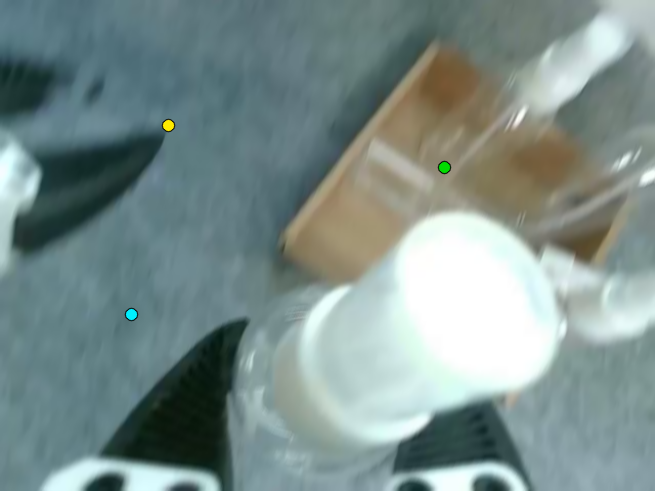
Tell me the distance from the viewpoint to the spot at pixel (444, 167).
0.295 m
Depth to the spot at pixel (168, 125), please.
0.272 m
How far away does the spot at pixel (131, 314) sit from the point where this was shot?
0.256 m
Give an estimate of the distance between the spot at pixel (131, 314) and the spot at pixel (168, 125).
0.111 m
